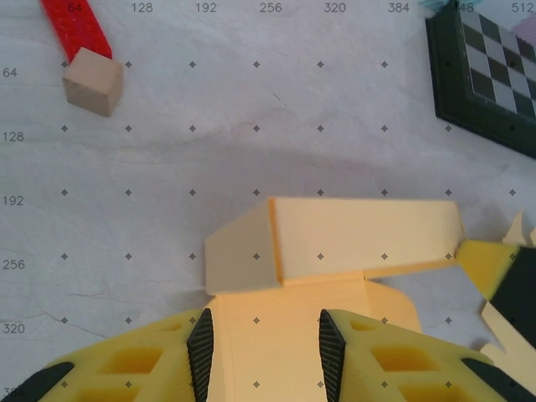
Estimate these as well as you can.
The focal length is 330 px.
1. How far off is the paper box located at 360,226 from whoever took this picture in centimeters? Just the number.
18.0
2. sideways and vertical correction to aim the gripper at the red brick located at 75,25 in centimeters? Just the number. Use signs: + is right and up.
[-14.0, 8.4]
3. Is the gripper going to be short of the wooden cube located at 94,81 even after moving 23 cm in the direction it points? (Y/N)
N.
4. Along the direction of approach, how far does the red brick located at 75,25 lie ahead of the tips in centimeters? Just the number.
20.8
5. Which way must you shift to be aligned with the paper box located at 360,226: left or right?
right
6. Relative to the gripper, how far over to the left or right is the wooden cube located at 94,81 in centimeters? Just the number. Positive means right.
-11.7
